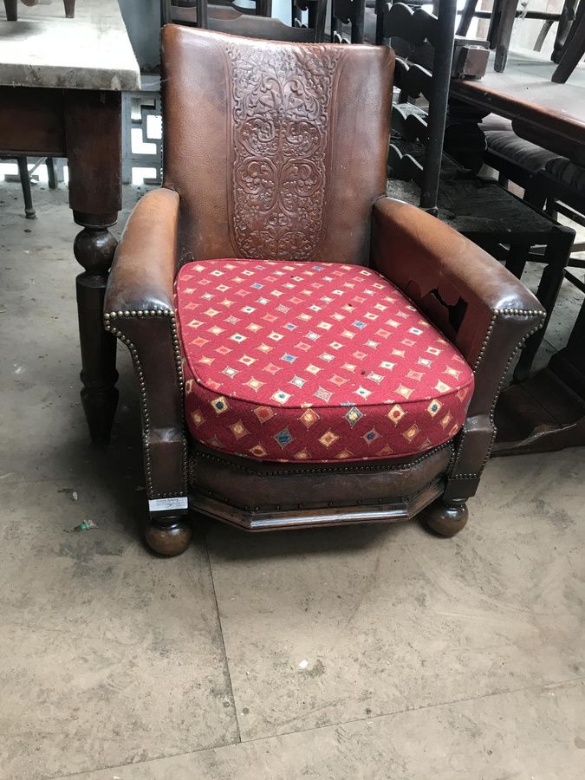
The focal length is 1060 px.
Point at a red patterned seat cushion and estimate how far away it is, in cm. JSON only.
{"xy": [314, 364], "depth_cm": 191.8}
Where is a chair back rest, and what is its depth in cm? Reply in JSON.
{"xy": [275, 145], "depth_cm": 226.6}
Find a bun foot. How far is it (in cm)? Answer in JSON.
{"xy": [169, 536], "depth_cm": 201.8}
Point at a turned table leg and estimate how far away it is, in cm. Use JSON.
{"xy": [95, 240], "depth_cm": 209.2}
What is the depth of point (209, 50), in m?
2.192
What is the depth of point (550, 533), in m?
2.233
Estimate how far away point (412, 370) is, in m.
1.932
